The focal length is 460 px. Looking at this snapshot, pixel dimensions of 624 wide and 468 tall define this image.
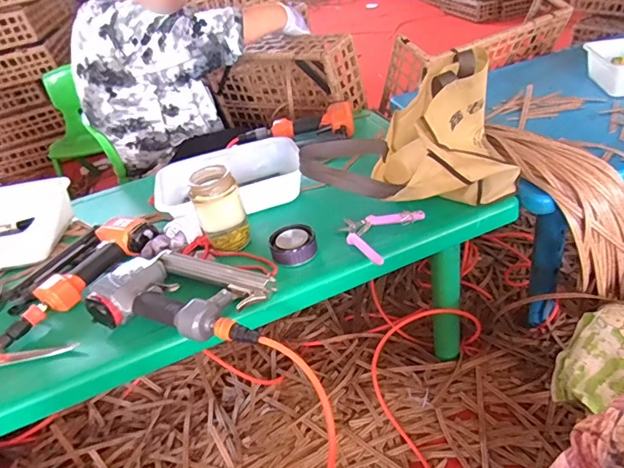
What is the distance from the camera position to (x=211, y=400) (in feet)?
3.593

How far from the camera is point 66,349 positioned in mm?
678

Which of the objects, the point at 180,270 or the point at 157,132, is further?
the point at 157,132

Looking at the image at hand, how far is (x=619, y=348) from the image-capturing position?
27.32 inches

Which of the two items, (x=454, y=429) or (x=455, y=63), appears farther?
(x=454, y=429)

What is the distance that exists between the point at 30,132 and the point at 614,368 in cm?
253.9

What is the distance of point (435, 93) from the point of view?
715 mm

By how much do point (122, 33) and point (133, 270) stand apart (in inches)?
27.79

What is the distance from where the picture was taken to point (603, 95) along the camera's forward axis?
42.60 inches

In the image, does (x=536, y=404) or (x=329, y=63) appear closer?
(x=536, y=404)

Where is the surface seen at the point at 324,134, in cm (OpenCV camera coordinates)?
(3.1, -23.5, 109.7)

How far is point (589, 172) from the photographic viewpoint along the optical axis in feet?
2.575

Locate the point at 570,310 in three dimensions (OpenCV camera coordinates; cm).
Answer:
(58.1, 17.3, 101.3)

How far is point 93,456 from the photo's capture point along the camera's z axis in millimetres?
972

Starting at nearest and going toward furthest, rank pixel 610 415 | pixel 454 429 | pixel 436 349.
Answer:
pixel 610 415 → pixel 454 429 → pixel 436 349

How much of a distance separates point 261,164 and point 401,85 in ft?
1.818

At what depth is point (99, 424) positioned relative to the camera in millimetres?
1089

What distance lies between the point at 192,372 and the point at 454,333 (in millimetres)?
646

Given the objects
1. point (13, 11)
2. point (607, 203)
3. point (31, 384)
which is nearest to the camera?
point (31, 384)

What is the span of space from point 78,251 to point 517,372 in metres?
0.921

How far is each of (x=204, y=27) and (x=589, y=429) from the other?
1068 millimetres

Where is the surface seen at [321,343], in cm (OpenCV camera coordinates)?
(2.6, 27.4, 116.4)

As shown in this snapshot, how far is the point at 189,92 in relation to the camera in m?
1.287
